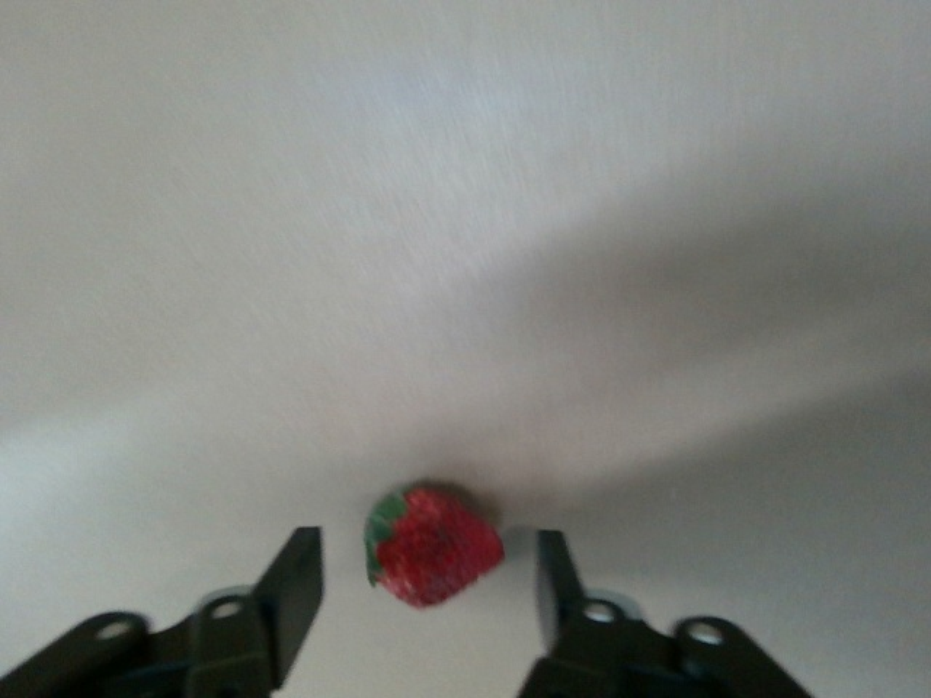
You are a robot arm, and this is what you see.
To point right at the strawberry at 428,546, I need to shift 0.1 cm to the left and 0.5 cm up.
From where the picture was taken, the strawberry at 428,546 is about 16.0 cm away.
